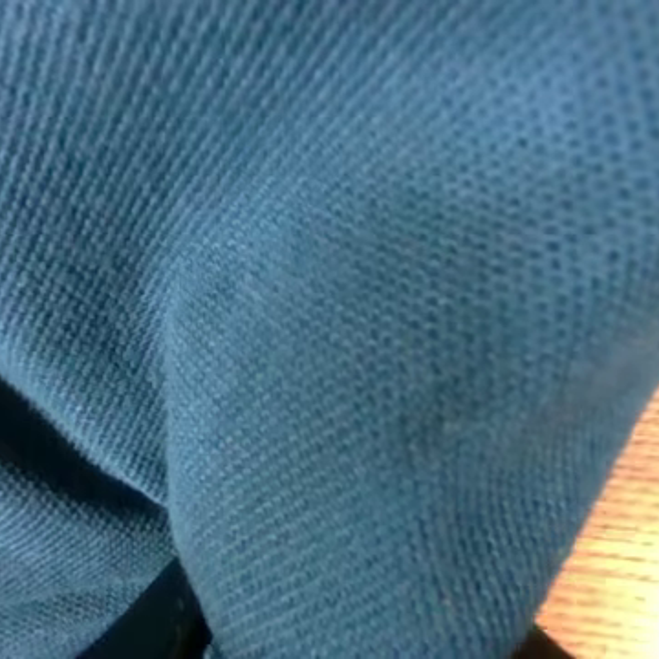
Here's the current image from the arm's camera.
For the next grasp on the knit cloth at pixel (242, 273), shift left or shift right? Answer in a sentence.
Relative to the end effector, the knit cloth at pixel (242, 273) falls on the left.
